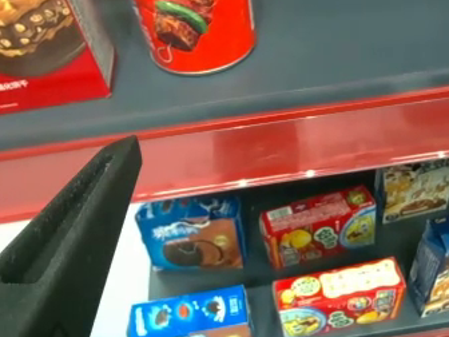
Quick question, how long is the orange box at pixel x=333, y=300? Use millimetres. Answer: approx. 148 mm
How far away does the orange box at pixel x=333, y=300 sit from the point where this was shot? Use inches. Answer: approx. 19.4 in
